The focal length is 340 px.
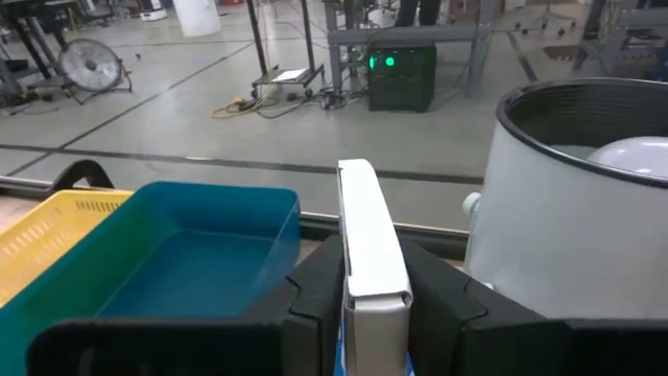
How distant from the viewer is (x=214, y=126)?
284.3cm

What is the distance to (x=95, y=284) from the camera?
1.045 feet

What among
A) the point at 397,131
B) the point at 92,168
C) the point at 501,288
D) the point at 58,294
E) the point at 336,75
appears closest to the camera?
the point at 501,288

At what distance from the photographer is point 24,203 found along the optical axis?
1.635 ft

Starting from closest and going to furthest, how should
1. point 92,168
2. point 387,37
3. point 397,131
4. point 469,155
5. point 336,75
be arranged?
point 92,168 < point 469,155 < point 397,131 < point 387,37 < point 336,75

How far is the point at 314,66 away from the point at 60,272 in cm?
322.2

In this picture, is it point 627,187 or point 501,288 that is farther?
point 501,288

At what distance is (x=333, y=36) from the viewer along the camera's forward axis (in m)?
2.785

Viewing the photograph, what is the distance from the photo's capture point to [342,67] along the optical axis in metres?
2.976

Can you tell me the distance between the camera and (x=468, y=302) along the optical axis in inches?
2.53

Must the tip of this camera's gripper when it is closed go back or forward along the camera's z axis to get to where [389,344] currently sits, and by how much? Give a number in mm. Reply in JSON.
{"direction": "back", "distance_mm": 33}

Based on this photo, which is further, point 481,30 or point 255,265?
point 481,30

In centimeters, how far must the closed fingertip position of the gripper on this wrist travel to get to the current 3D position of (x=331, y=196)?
180.8

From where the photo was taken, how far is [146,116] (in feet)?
10.398

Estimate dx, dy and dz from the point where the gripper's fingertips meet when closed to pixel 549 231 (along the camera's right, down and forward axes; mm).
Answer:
(76, -2, 27)

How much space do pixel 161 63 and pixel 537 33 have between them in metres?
4.412

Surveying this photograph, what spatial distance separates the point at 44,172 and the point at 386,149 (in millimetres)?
2464

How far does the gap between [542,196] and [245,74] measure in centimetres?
410.0

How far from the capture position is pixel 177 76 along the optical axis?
392.8 cm

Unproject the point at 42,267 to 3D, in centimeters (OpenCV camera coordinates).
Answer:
(-32.5, 8.5, 37.3)

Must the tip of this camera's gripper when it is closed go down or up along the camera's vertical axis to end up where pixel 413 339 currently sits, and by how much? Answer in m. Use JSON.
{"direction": "down", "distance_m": 0.018}

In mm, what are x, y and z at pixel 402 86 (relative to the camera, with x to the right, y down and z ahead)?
(517, -810, 2619)

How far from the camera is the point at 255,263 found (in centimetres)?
35.6

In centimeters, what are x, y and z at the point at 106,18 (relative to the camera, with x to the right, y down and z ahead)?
(-285.9, -216.6, 421.5)

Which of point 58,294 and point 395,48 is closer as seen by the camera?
point 58,294

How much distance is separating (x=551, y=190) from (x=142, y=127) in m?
3.375

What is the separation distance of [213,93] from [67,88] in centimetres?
168.4
